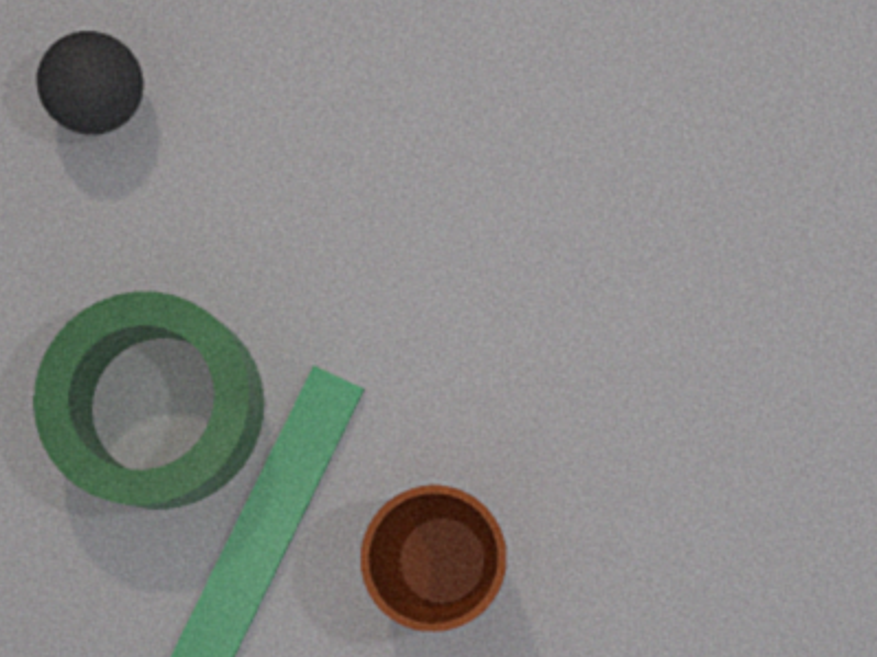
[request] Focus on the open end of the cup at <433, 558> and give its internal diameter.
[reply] 6.5 cm.
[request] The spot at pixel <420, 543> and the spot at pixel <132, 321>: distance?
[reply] 19.3 cm.
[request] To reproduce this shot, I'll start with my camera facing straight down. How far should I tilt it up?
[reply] 10 degrees.
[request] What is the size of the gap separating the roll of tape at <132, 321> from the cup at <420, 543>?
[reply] 8.3 cm.
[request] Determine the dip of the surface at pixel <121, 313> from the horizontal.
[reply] 0 degrees.
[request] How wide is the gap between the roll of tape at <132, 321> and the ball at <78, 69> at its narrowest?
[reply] 9.5 cm.
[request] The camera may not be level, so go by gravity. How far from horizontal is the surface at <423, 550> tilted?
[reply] 0 degrees.
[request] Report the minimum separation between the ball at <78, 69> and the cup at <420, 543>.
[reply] 25.9 cm.
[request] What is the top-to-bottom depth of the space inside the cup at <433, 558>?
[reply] 6.2 cm.
